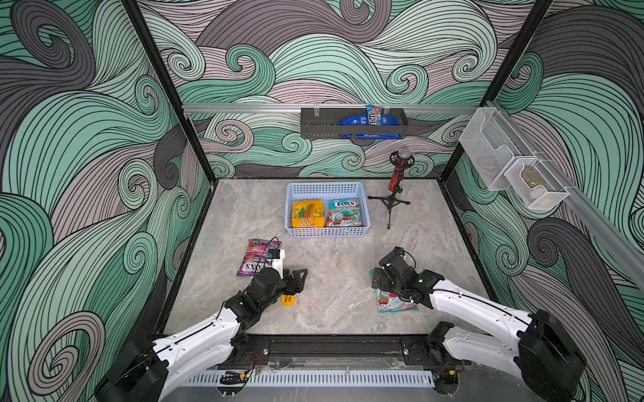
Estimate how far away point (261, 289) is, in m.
0.62
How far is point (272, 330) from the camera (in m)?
0.79
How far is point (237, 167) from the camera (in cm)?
122.9
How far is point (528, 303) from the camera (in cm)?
78.5
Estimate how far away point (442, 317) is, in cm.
81.8
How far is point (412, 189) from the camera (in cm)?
120.0
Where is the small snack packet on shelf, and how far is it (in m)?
(374, 112), 0.929 m
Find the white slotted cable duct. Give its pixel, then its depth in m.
(421, 379), 0.707 m
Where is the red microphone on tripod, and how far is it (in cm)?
(403, 157), 96.1 cm
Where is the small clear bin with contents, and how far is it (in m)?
(536, 187), 0.652 m
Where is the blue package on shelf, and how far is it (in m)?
(353, 120), 0.950 m
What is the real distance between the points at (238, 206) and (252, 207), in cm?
6.4
